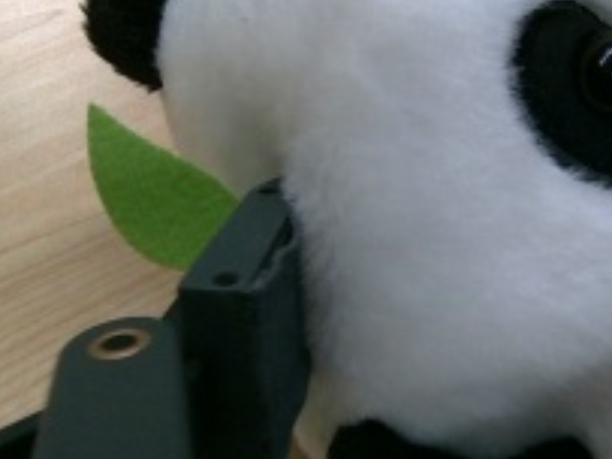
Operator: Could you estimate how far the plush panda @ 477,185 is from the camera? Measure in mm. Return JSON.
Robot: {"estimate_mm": 86}
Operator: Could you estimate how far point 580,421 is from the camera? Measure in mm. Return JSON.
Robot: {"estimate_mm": 91}
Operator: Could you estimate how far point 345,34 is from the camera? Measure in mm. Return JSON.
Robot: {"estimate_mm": 92}
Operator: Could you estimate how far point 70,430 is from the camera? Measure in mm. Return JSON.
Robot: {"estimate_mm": 60}
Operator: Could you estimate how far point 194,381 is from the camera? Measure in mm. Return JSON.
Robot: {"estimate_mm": 72}
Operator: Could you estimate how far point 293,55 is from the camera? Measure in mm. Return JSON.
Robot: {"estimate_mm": 100}
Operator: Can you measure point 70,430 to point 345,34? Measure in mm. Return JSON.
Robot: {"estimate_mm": 60}
